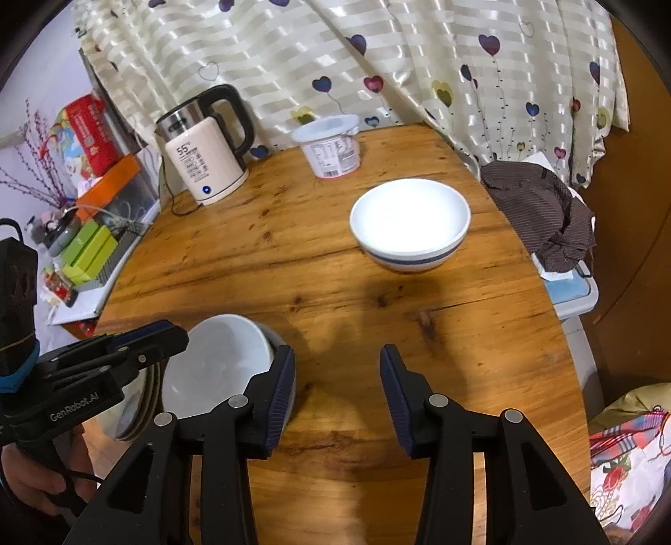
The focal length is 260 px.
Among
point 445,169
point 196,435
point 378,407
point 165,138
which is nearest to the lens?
point 196,435

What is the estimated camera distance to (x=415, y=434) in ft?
0.22

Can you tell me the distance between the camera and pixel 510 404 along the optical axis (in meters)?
0.15

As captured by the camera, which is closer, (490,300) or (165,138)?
(490,300)

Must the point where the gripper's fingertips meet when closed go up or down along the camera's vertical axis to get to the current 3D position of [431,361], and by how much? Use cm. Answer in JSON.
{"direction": "down", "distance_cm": 2.7}

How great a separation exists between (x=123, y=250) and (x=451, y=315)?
79.3cm

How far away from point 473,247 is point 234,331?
0.25 meters

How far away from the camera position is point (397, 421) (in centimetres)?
8.0

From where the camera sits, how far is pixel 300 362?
0.745 ft

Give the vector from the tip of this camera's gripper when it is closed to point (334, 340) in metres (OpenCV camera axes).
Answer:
(-0.002, 0.014, 0.104)

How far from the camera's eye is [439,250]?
0.19 metres

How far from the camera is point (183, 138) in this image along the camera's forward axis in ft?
1.28

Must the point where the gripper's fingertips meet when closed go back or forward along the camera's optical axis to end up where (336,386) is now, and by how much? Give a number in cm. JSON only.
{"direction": "forward", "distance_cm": 7.6}

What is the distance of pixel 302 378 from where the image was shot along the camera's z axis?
0.711 feet

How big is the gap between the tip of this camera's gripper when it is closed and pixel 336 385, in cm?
9.0

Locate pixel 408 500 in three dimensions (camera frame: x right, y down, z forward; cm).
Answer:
(5.3, 15.6, 13.2)

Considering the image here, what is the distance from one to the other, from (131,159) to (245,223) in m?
0.63

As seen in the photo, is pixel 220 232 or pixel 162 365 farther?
pixel 220 232

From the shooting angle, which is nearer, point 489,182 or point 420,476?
point 420,476

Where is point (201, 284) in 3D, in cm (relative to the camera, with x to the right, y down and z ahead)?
(-19.6, 0.0, 34.1)

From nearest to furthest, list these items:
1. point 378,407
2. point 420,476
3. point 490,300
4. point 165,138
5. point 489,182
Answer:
point 420,476 → point 378,407 → point 490,300 → point 165,138 → point 489,182

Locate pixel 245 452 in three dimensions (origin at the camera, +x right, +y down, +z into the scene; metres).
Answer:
(-0.027, 0.051, 0.063)

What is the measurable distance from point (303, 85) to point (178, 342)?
2.069ft

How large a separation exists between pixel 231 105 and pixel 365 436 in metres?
0.58

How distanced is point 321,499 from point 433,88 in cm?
77.6

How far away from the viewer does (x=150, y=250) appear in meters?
0.48

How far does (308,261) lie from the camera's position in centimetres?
30.5
